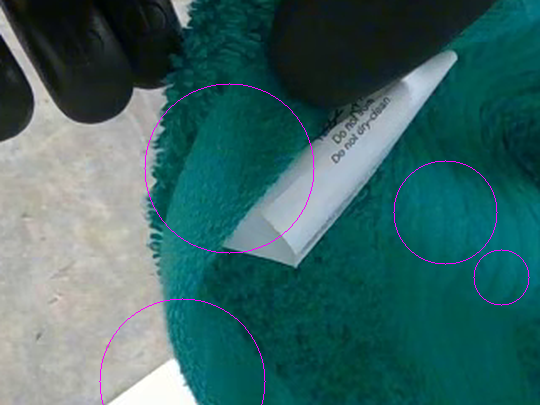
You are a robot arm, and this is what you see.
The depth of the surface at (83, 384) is 26.6 in.
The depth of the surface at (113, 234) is 26.8 in.
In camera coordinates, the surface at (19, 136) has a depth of 24.9 in.
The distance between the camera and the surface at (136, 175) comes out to 27.1 in.
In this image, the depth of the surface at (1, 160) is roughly 24.6 in.
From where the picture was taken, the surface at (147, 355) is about 27.8 in away.
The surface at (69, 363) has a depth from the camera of 26.4 in.
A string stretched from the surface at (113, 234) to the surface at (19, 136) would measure 5.5 in.
